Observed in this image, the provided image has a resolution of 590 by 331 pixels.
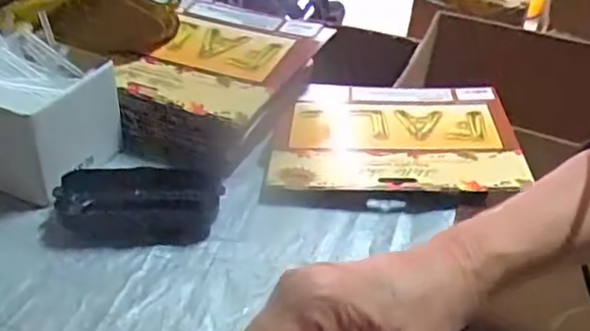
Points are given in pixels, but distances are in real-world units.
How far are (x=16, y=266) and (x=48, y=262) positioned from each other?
0.019 metres

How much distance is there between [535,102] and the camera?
141.7 centimetres

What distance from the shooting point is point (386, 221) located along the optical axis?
445 mm

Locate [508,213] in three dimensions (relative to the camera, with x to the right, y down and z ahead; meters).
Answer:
(0.117, 0.027, 0.336)

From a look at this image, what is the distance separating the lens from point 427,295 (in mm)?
293

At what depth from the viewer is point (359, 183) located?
0.458 metres

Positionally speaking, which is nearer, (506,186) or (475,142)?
(506,186)

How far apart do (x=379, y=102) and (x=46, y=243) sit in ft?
0.982

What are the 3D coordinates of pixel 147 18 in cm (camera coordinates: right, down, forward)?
(-13.8, -13.8, 57.8)

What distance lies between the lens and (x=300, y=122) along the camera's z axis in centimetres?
53.9

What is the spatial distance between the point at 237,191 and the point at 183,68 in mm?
119

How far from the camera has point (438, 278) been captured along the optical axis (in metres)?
0.300

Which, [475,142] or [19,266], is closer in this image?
[19,266]

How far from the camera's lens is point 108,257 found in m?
0.407

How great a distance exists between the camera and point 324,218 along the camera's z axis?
1.466ft

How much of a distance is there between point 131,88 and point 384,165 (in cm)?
20.8

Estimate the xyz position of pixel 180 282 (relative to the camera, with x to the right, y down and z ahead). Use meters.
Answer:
(-0.073, 0.074, 0.389)

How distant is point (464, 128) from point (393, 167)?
8.5 centimetres

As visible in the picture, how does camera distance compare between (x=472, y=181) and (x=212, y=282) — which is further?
(x=472, y=181)

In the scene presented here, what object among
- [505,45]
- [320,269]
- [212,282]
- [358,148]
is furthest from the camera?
[505,45]

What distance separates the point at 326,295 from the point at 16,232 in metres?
0.251

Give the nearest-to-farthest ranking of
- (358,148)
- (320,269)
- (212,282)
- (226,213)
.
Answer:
(320,269) < (212,282) < (226,213) < (358,148)

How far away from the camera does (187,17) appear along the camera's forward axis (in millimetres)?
575
